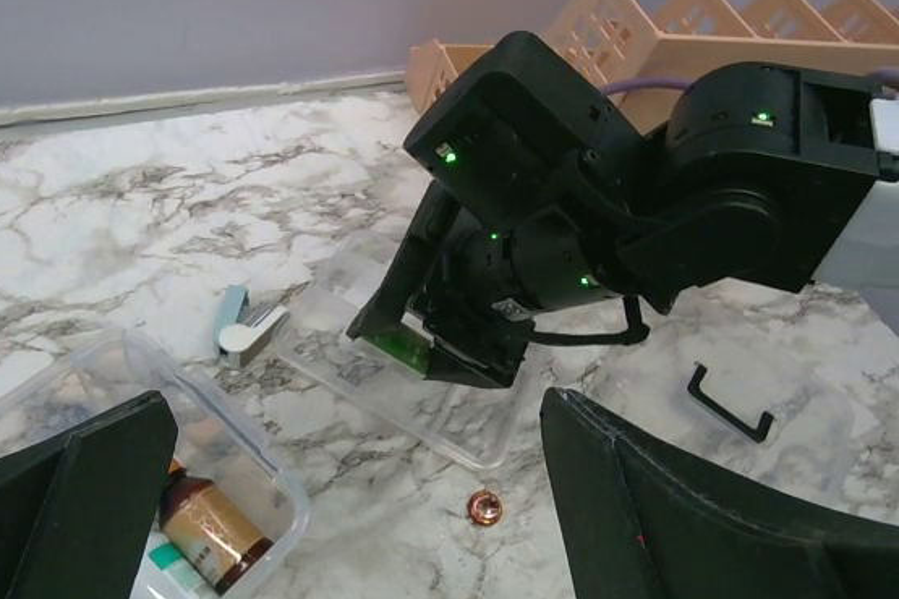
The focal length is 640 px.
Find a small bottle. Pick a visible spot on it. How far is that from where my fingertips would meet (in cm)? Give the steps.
Where the fingertips would meet: pixel (355, 403), depth ≈ 14.9 cm
Small bottle: pixel (221, 541), depth ≈ 38.8 cm
Ahead = object depth − fingertip depth = 38.8 − 14.9 = 23.9 cm
Right of the fingertips ≈ -9.4 cm
Down from the fingertips ≈ 11.5 cm
Distance = √(ahead² + right² + down²) = √(23.9² + (-9.4)² + 11.5²) = 28.1 cm
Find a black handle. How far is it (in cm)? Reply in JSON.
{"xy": [760, 433], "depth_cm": 55.1}
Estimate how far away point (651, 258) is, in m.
0.247
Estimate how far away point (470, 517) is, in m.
0.476
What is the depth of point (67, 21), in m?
0.558
